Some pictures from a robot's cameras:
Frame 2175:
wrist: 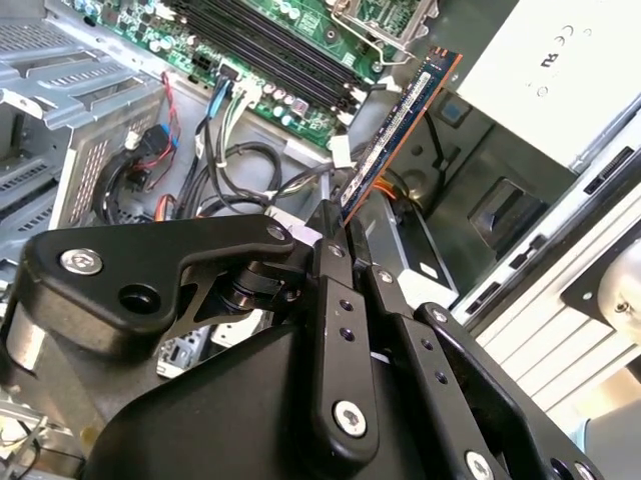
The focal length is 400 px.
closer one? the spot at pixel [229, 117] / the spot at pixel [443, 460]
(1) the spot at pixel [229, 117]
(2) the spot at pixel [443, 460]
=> 2
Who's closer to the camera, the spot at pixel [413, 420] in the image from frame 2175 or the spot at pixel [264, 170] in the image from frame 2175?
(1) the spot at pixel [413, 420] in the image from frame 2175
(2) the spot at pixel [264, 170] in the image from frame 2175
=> 1
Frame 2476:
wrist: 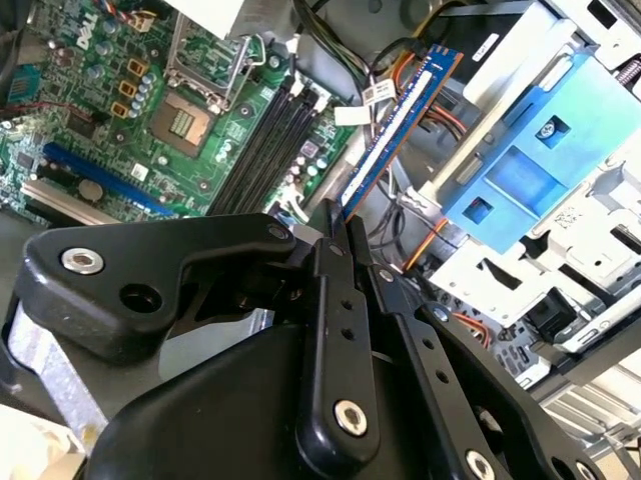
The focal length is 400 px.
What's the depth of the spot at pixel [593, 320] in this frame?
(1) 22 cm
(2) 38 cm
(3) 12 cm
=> 1
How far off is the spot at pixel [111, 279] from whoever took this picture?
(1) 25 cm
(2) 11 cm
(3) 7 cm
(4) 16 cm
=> 3
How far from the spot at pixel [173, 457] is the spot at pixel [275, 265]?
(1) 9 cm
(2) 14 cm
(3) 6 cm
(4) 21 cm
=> 3
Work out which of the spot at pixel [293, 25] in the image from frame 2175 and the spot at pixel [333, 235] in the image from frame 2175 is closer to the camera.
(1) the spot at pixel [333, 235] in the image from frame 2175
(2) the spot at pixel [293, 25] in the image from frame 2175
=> 1
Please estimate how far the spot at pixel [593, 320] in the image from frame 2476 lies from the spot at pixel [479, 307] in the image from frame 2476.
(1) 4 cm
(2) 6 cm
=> 2
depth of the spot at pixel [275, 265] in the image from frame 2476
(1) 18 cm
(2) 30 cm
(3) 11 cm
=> 3
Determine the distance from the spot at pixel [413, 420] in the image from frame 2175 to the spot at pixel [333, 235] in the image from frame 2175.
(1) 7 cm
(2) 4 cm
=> 1
